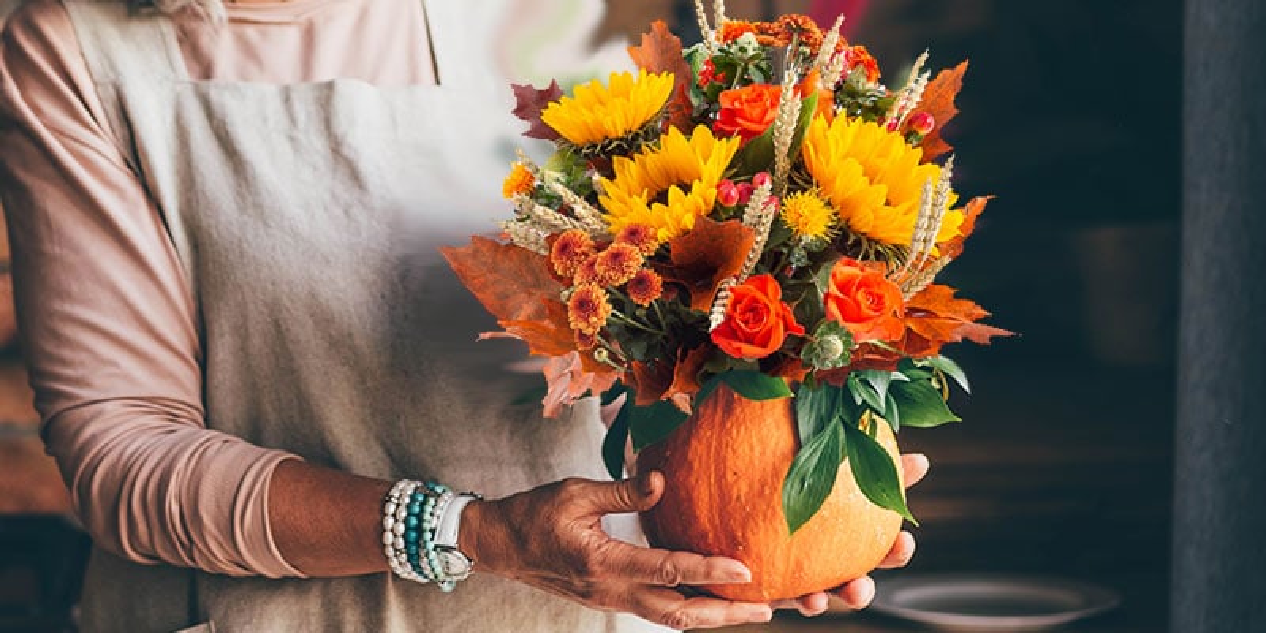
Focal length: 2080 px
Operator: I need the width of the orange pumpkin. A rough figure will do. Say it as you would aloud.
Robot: sixteen centimetres
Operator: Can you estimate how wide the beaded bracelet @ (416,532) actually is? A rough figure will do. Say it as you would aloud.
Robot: seven centimetres
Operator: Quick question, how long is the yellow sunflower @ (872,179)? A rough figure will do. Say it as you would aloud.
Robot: eleven centimetres
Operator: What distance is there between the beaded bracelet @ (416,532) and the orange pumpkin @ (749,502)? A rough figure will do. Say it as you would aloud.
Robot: twenty-four centimetres
